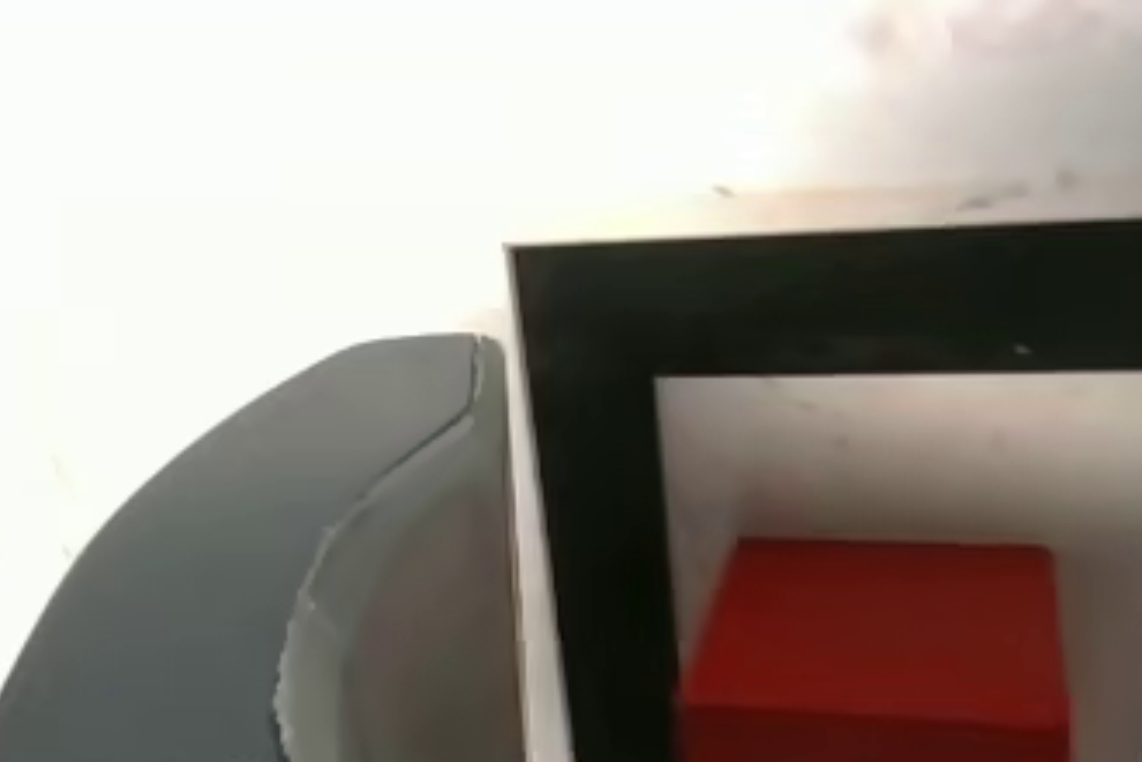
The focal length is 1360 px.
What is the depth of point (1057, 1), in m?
0.144
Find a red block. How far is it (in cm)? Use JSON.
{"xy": [873, 708], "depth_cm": 14.5}
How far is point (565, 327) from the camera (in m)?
0.177
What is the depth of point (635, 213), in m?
0.168
